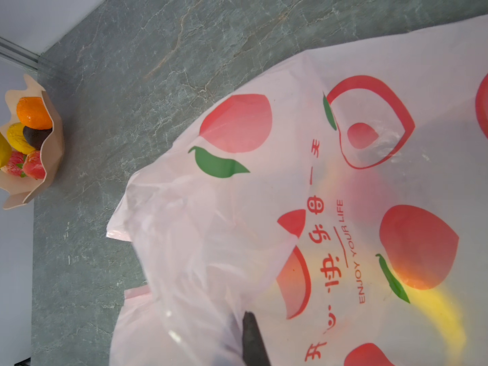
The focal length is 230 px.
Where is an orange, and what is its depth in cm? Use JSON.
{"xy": [34, 117], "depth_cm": 43.0}
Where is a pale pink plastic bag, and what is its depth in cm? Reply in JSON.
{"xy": [377, 163], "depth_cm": 19.3}
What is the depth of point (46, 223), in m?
0.51
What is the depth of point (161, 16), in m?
0.36
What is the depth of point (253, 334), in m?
0.07
